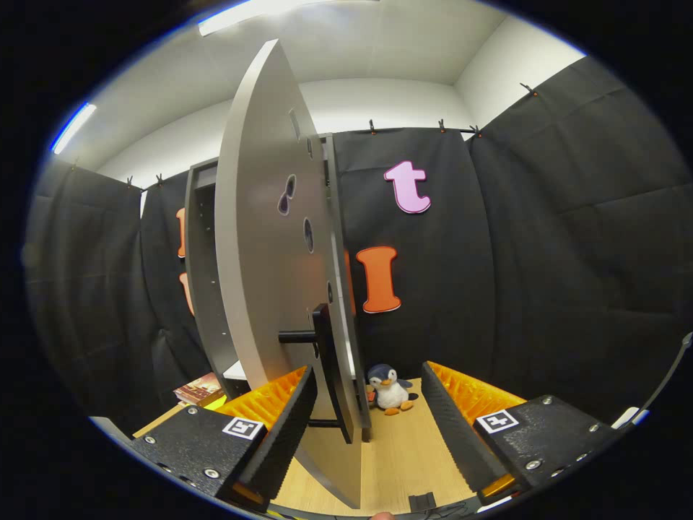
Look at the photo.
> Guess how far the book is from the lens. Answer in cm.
around 61.6 cm
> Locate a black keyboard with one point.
no black keyboard visible
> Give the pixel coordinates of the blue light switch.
not in view
